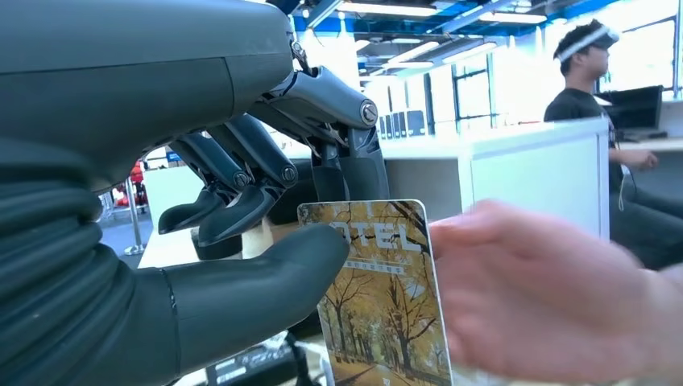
How far away does the spot at [604, 137] sit from the point where this was shot? -> about 372 millimeters
